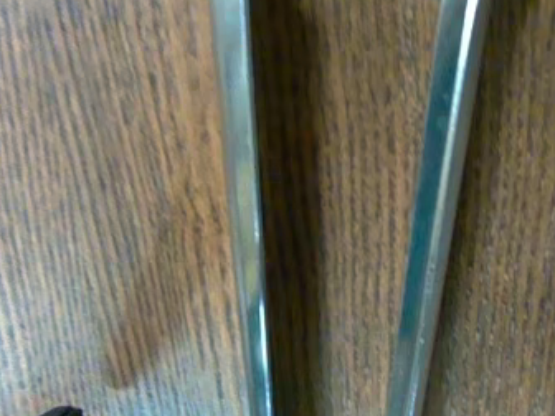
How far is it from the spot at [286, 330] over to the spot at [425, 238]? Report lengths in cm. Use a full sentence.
Going straight from the spot at [286, 330] to the spot at [425, 238] covers 3.1 centimetres.
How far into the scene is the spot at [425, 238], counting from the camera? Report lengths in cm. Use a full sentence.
From where the picture was taken, the spot at [425, 238] is about 9.4 centimetres away.
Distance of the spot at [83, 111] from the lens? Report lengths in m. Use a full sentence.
The z-distance from the camera to the spot at [83, 111] is 0.093 metres.
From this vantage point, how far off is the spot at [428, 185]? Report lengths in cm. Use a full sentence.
The camera is separated from the spot at [428, 185] by 9.1 centimetres.
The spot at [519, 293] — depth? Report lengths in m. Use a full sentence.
Seen from the camera, the spot at [519, 293] lies at a depth of 0.096 metres.
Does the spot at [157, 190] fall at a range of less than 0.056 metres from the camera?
Nope
